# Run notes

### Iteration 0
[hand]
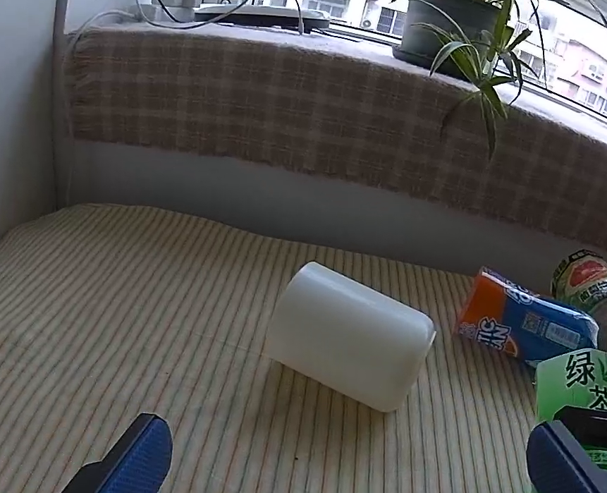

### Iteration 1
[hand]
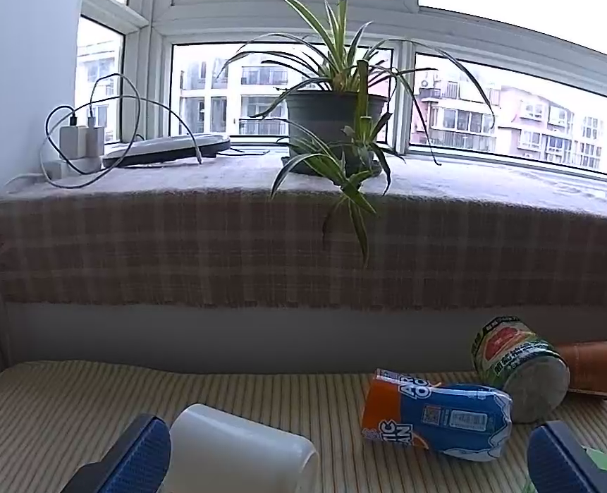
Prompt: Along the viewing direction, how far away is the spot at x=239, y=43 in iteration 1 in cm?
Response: 115.6 centimeters

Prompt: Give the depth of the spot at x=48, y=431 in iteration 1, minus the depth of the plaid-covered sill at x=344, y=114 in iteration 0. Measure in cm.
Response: -10.0 centimeters

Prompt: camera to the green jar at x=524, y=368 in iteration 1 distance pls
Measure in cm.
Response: 35.6 centimeters

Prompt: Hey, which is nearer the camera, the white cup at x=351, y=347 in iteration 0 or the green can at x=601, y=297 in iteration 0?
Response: the white cup

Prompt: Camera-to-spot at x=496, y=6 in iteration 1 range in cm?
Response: 112.1 centimeters

